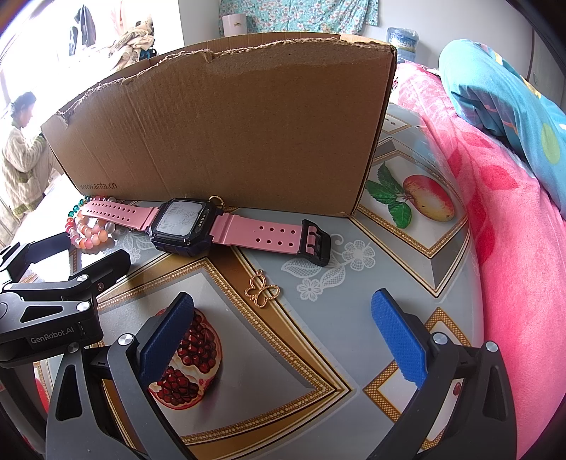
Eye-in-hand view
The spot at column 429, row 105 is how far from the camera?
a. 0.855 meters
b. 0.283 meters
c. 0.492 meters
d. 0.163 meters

b

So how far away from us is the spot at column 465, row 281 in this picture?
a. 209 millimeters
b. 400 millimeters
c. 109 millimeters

c

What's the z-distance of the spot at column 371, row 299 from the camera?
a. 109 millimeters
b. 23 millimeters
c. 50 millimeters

a

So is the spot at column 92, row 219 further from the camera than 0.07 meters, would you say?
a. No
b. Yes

b

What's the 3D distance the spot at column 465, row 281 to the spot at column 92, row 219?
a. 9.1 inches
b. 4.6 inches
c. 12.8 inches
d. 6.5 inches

c

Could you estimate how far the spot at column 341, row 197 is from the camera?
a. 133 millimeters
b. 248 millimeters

a

